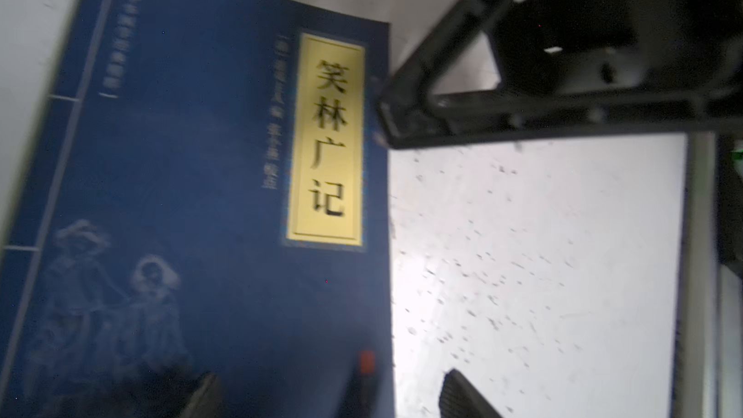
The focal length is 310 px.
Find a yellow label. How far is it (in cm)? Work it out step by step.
Pixel: (329, 99)
Opposite edges: (324, 242), (336, 40)
Size in the image = sqrt((336 - 324)**2 + (242 - 40)**2) = 202 px
Actual size ~ 9.0 cm
Depth = focal length * actual size / size in the image = 310 * 9.0 / 202 = 13.8 cm
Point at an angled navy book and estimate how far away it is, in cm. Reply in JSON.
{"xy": [195, 254], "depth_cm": 11.0}
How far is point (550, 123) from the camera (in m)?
0.07
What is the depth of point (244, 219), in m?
0.12
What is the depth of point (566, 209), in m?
0.20
